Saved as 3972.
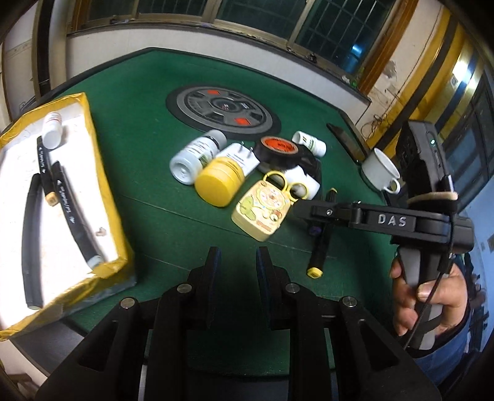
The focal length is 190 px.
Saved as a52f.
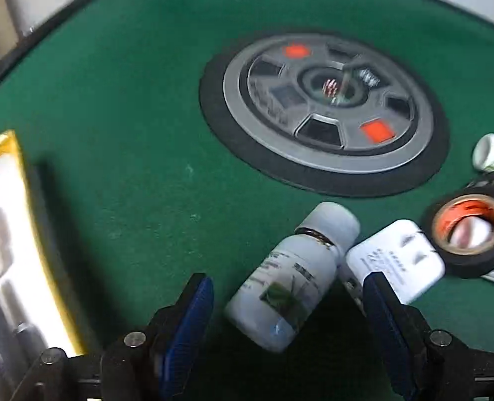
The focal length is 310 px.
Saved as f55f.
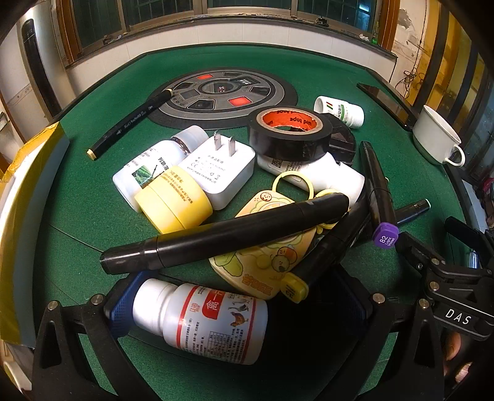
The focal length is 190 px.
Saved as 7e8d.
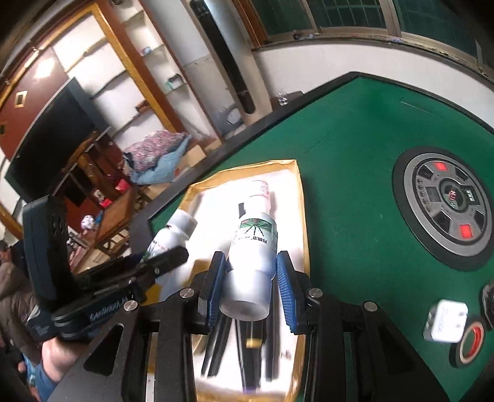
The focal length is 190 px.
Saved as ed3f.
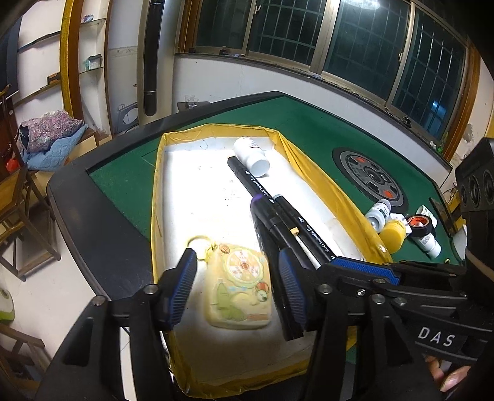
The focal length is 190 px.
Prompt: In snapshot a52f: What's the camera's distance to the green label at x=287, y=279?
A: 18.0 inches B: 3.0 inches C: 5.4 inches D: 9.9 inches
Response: C

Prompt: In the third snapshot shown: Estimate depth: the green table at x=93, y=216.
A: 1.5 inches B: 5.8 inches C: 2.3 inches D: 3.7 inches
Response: B

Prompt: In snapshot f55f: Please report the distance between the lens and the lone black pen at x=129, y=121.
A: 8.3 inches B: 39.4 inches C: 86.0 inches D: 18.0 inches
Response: A

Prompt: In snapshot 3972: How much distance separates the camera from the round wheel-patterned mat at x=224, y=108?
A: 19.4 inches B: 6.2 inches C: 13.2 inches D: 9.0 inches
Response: C

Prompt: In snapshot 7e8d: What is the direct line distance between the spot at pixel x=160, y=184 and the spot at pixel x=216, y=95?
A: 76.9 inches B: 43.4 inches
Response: B

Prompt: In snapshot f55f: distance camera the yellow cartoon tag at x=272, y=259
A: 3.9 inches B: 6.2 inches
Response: A

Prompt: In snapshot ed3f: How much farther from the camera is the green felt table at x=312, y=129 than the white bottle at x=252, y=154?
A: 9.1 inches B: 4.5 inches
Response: A

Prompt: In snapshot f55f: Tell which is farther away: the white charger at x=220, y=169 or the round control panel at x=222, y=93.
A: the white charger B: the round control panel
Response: B

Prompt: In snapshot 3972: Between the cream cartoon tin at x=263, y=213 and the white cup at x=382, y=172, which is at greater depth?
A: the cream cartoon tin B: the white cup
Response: B

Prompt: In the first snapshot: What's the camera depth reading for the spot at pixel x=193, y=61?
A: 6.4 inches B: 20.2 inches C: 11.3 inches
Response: B

